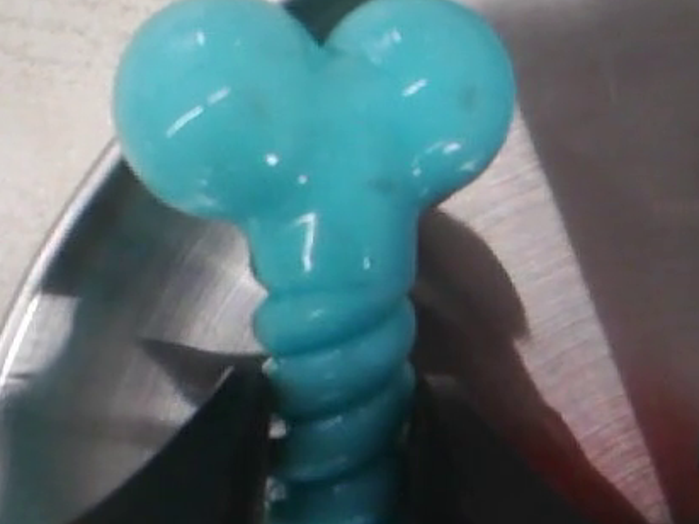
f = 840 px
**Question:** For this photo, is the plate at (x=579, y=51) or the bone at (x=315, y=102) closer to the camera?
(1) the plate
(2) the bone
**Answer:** (2)

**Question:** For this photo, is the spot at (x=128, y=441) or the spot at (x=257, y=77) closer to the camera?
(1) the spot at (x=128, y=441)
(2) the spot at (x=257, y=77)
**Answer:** (2)

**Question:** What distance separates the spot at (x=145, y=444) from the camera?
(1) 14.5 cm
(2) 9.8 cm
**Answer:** (1)

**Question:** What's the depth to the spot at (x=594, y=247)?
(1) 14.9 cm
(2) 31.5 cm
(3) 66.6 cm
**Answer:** (1)

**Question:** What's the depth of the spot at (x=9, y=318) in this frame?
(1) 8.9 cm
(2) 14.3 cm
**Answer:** (2)

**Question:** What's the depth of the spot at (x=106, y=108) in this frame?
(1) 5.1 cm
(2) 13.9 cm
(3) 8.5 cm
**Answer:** (2)

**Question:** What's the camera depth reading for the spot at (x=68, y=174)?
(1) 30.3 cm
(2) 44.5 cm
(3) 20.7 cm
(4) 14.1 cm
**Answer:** (4)

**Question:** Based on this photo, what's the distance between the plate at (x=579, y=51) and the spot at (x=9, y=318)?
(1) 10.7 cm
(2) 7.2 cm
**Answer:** (1)

